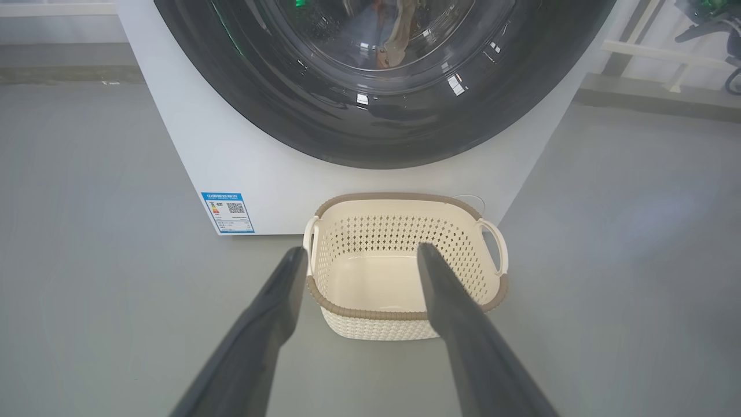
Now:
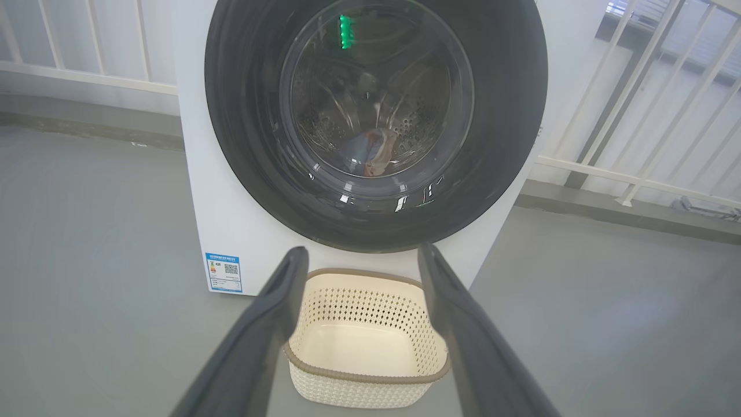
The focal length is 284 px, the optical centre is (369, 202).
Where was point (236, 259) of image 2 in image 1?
[238, 196]
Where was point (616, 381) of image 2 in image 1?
[675, 285]
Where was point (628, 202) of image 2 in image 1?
[677, 88]
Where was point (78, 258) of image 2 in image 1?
[71, 217]
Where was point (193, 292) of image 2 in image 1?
[202, 238]
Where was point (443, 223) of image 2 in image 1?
[493, 121]
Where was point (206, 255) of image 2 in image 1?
[203, 195]
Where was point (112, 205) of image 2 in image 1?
[95, 155]
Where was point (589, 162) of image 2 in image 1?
[636, 40]
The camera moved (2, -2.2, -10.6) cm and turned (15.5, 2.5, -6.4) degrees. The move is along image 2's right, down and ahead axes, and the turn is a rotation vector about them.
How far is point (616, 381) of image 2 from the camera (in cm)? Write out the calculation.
Match in image 1: (675, 285)
Lens distortion: too large to triangulate
Estimated depth ≈ 60.8 cm
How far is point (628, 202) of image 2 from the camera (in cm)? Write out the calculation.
Match in image 1: (677, 88)
Lens distortion: too large to triangulate
Estimated depth ≈ 148.6 cm
